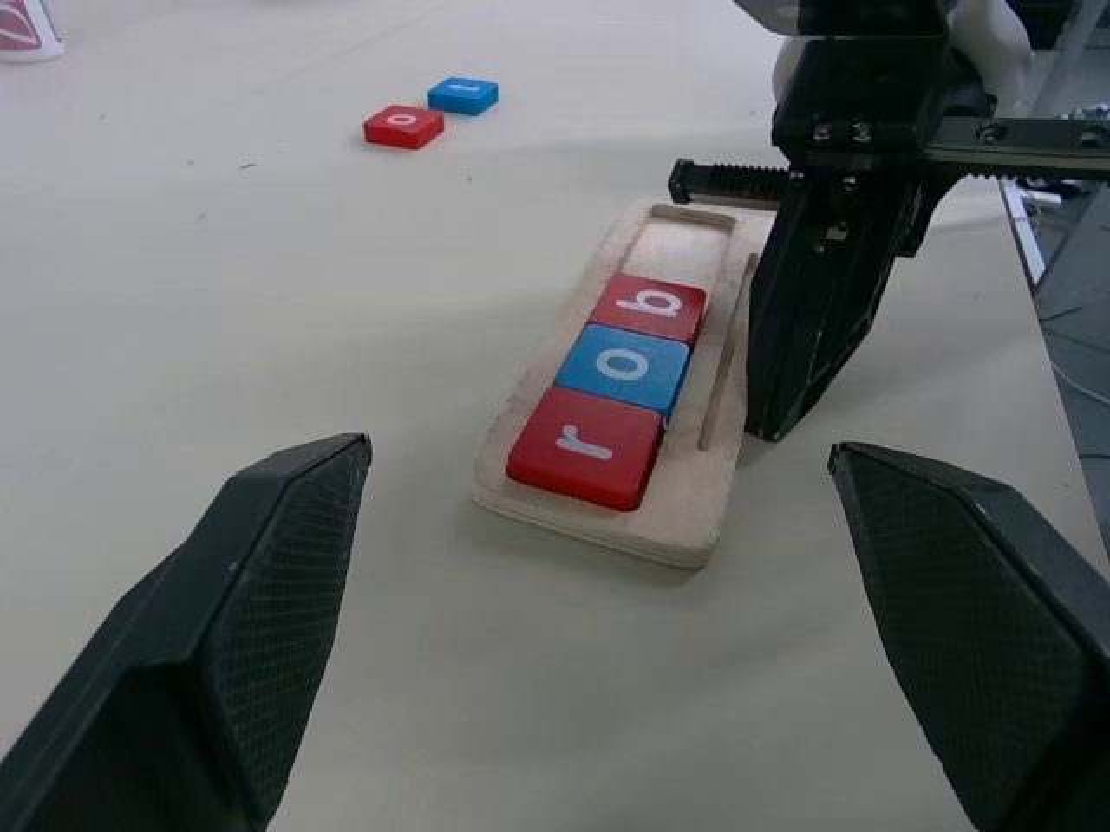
**Question:** Depth comparison between the wooden tray and the red block at <587, 446>: which is farther? Answer in a sentence.
**Answer:** Of the wooden tray and the red block at <587, 446>, the one with the larger depth is the wooden tray.

**Question:** Is the red block at <587, 446> small enough across to fit a 2.1 centimeters opening?
**Answer:** No

